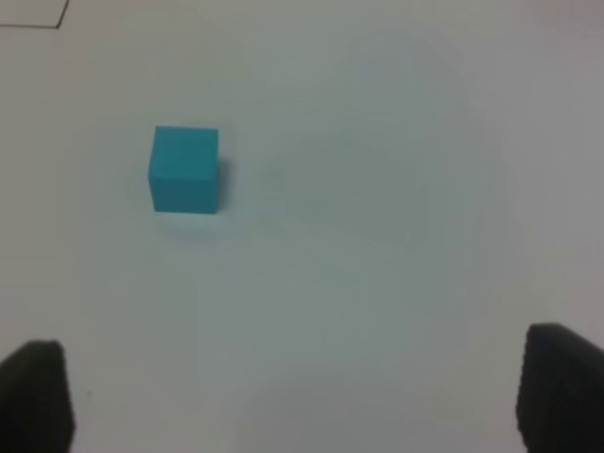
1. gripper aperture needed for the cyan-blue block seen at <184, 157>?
1.6 inches
